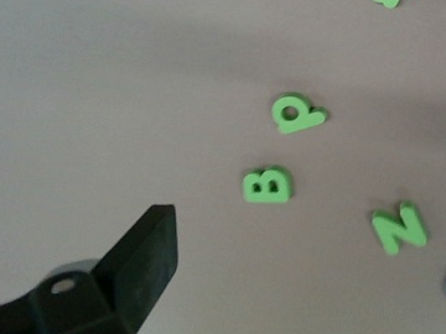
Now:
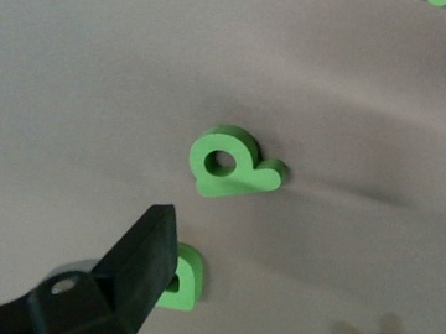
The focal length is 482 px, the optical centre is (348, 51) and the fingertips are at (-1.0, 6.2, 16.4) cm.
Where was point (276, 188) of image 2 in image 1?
[323, 122]
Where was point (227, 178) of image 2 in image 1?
[295, 121]
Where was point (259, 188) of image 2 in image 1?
[314, 123]
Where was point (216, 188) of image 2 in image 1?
[290, 128]
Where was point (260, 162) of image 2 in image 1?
[312, 109]
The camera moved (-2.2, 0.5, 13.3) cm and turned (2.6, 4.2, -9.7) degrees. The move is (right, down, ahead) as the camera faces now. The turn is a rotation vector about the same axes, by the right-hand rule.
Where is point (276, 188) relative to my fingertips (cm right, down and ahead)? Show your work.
Same point in image 1: (323, 122)
Lens distortion: small
Without the rotation = (323, 122) rotated by (-2.6, -4.2, 9.7) degrees = (274, 137)
Disparity in y = 137 - 188 = -51 px
Pixels from centre = 137 - 51 = 86 px
Depth = (focal length · move down - pixels from centre · move ahead) / disparity = (482 · 0.5 - 86 · 13.3) / (-51) = (241 - 1143.8) / (-51) = -902.8 / (-51) = 17.7 cm
Right of the camera = (x - centre x) · depth / focal length = (276 - 348) · 17.7 / 482 = -2.6 cm
Down from the camera = (y - centre y) · depth / focal length = (188 - 51) · 17.7 / 482 = 5.0 cm
Offset = (right, down, depth) - fingertips = (-2.6, 5.0, 17.7) - (-1.0, 6.2, 16.4) = (-1.6, -1.2, 1.3) cm
Between the fingers? maybe
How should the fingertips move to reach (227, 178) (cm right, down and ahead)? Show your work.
Same point in image 1: (295, 121)
Lens distortion: small
Without the rotation = (295, 121) rotated by (-2.6, -4.2, 9.7) degrees = (245, 131)
Disparity in y = 131 - 178 = -47 px
Pixels from centre = 131 - 51 = 80 px
Depth = (focal length · move down - pixels from centre · move ahead) / disparity = (482 · 0.5 - 80 · 13.3) / (-47) = (241 - 1064) / (-47) = -823 / (-47) = 17.5 cm
Right of the camera = (x - centre x) · depth / focal length = (227 - 348) · 17.5 / 482 = -4.4 cm
Down from the camera = (y - centre y) · depth / focal length = (178 - 51) · 17.5 / 482 = 4.6 cm
Offset = (right, down, depth) - fingertips = (-4.4, 4.6, 17.5) - (-1.0, 6.2, 16.4) = (-3.4, -1.6, 1.1) cm
Between the fingers? maybe
